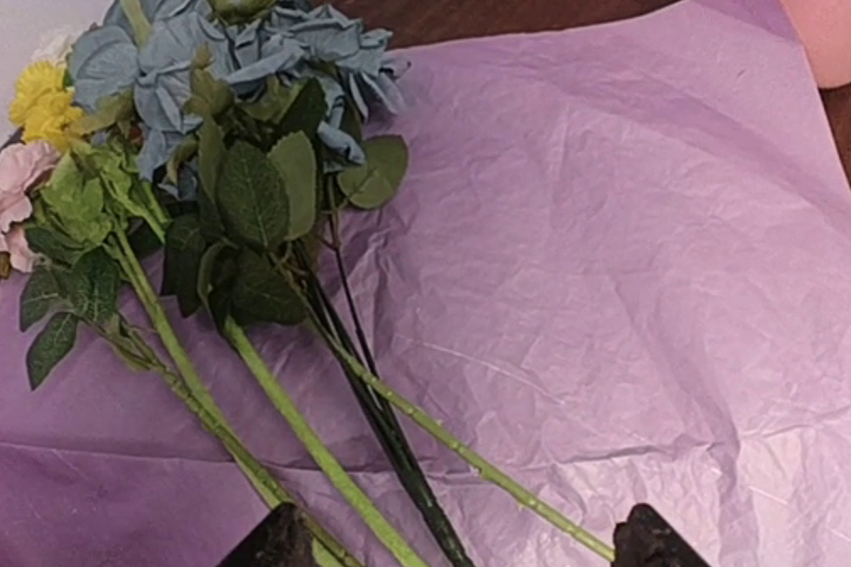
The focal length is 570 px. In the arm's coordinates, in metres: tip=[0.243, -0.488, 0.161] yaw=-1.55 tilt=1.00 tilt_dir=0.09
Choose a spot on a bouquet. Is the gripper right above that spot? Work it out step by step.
Bouquet: at (151, 169)
Going straight down, the gripper lands at: (498, 552)
Gap right in the image ≈ -0.159 m
Gap up in the image ≈ 0.156 m
Image right, in the arm's axes = (cos(yaw), sin(yaw)) = (cos(-1.55), sin(-1.55)) = (0.021, -1.000)
Image up, in the arm's axes = (-sin(yaw), cos(yaw)) = (1.000, 0.021)
Move = gap right · image right + gap up · image up = -0.159 · (0.021, -1.000) + 0.156 · (1.000, 0.021) = (0.153, 0.162) m
Goal = tip + move = (0.243, -0.488) + (0.153, 0.162) = (0.396, -0.326) m
Distance to move = √(0.153² + 0.162²) = 0.223 m
Lined up (within 0.02 m)? 0.223 ≥ 0.02, so no
